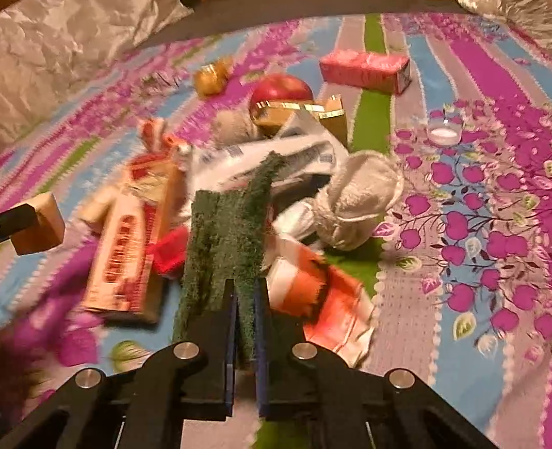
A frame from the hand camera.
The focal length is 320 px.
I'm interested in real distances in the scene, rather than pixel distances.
A straight line from pixel x=382, y=354 to pixel x=445, y=392 would be 1.9 inches long.
The camera sees pixel x=283, y=117 at a depth of 11.7 inches.
In this image, the depth of pixel x=128, y=91 is roughly 25.5 inches.
Pixel x=502, y=289 is at a depth of 6.9 inches.
Taking pixel x=445, y=392 as the reference, pixel x=296, y=87 is farther away by 7.8 inches.
Between pixel x=462, y=10 and pixel x=382, y=354, the one more in the foreground is pixel x=382, y=354.
